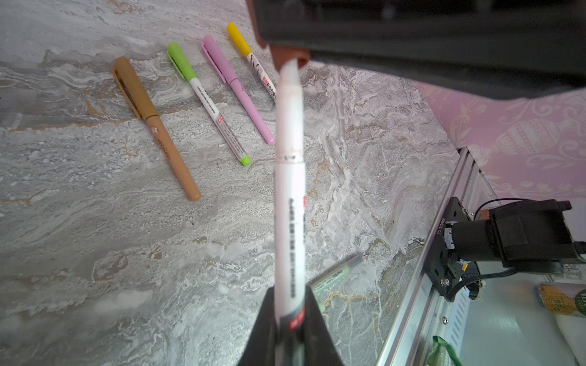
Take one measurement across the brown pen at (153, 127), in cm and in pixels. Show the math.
Actual size: about 13.7 cm
Edge pixels: (116, 60), (194, 200)
Size in the image = sqrt((194 - 116)^2 + (200 - 60)^2) = 160 px
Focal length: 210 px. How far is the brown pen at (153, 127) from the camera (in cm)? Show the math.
Depth = focal length * actual size / size in the image = 210 * 13.7 / 160 = 18.0 cm
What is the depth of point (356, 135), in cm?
33.9
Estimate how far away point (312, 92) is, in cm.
31.6
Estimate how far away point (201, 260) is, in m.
0.18
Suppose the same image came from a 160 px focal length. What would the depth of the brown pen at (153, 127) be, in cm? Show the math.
Depth = focal length * actual size / size in the image = 160 * 13.7 / 160 = 13.7 cm
